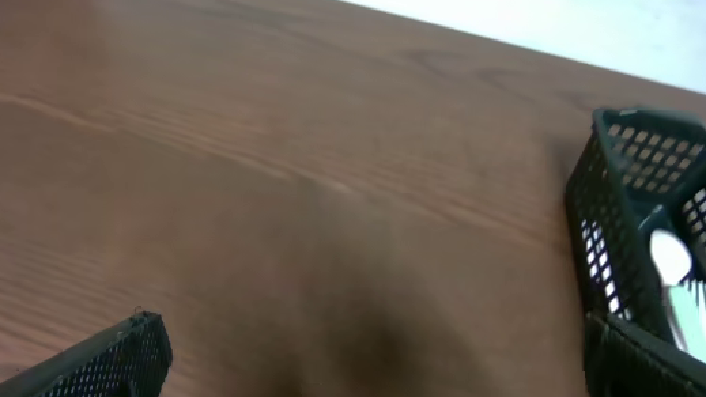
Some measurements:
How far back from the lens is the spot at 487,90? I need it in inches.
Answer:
I'd estimate 19.8 inches.
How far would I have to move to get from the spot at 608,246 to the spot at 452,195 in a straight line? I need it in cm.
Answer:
13.0 centimeters
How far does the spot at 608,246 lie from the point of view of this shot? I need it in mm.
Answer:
Close to 300 millimeters.
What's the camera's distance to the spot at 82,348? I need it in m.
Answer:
About 0.076 meters from the camera.
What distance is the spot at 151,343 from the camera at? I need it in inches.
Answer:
Approximately 3.7 inches.
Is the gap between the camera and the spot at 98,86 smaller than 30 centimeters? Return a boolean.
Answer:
False
